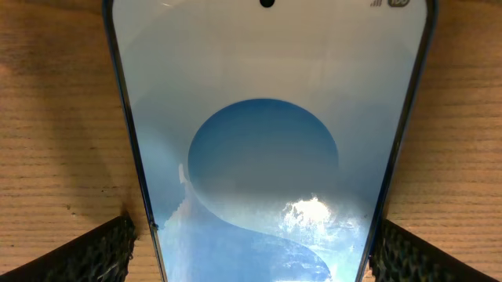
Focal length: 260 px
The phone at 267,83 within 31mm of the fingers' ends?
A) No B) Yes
A) No
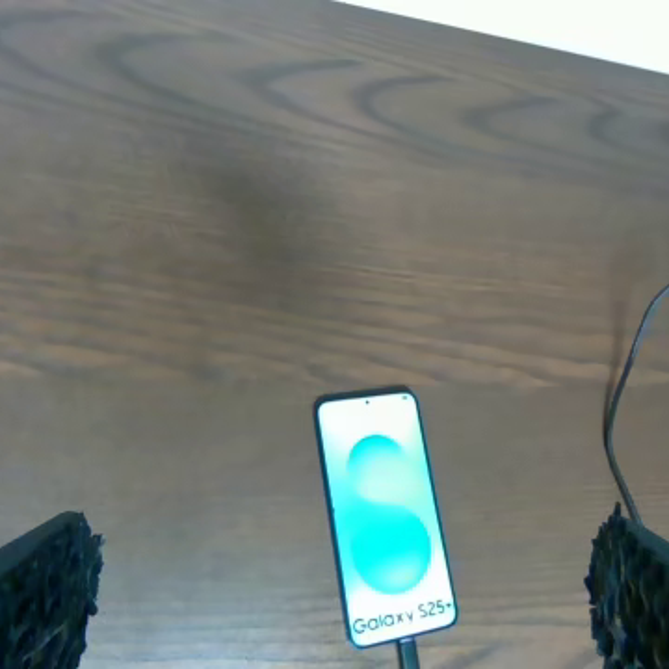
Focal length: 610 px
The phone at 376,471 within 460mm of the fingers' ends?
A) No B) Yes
B) Yes
